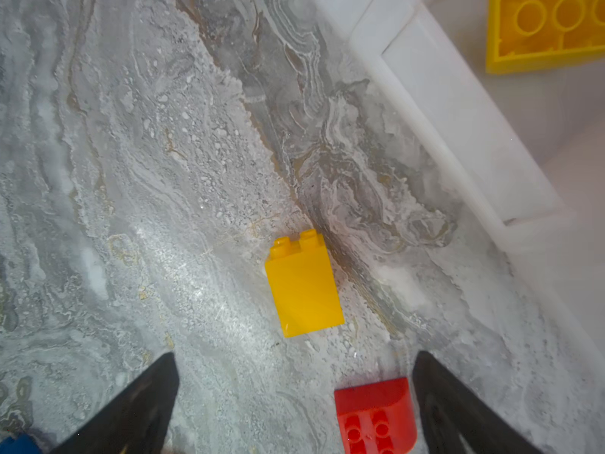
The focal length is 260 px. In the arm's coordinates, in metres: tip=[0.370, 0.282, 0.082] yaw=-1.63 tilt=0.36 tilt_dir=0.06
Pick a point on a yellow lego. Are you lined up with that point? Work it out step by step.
Yellow lego: at (303, 285)
Where the gripper would land: (293, 320)
Offset right in the picture ≈ 0.005 m
Offset up in the picture ≈ 0.017 m
Picture right, in the arm's axes = (cos(yaw), sin(yaw)) = (cos(-1.63), sin(-1.63)) = (-0.059, -0.998)
Picture up, in the arm's axes = (-sin(yaw), cos(yaw)) = (0.998, -0.059)
Move = offset right * picture right + offset up * picture up = 0.005 * (-0.059, -0.998) + 0.017 * (0.998, -0.059) = (0.017, -0.006) m
New position = tip + move = (0.370, 0.282) + (0.017, -0.006) = (0.387, 0.276) m
Distance to move = sqrt(0.017^2 + (-0.006)^2) = 0.018 m
Lined up (within 0.02 m)? 0.018 < 0.02, so yes
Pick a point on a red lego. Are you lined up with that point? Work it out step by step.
Red lego: at (376, 416)
Where the gripper would land: (293, 320)
Offset right in the picture ≈ 0.048 m
Offset up in the picture ≈ -0.062 m
Picture right, in the arm's axes = (cos(yaw), sin(yaw)) = (cos(-1.63), sin(-1.63)) = (-0.059, -0.998)
Picture up, in the arm's axes = (-sin(yaw), cos(yaw)) = (0.998, -0.059)
Move = offset right * picture right + offset up * picture up = 0.048 * (-0.059, -0.998) + (-0.062) * (0.998, -0.059) = (-0.065, -0.044) m
New position = tip + move = (0.370, 0.282) + (-0.065, -0.044) = (0.305, 0.238) m
Distance to move = sqrt((-0.065)^2 + (-0.044)^2) = 0.078 m
Lined up (within 0.02 m)? 0.078 >= 0.02, so no
